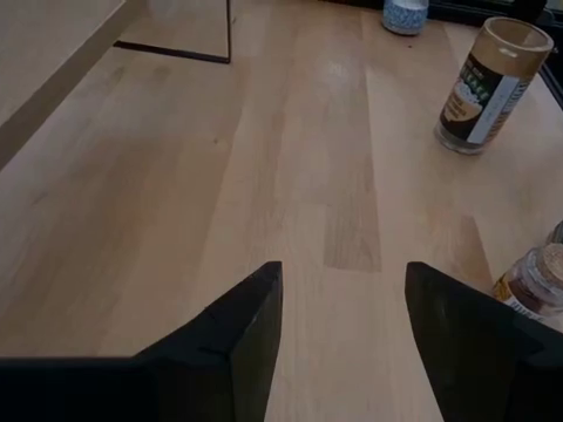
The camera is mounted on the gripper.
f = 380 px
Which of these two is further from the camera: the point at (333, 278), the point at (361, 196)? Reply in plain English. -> Comparing the point at (361, 196) and the point at (333, 278), the more distant object is the point at (361, 196).
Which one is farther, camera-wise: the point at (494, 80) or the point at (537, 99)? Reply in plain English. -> Depth comparison of the point at (494, 80) and the point at (537, 99): the farther is the point at (537, 99).
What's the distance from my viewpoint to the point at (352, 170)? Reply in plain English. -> The z-distance from the camera to the point at (352, 170) is 34.2cm.
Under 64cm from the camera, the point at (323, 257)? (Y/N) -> Y.
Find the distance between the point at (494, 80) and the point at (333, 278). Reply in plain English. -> The vector from the point at (494, 80) to the point at (333, 278) has a length of 21.7cm.
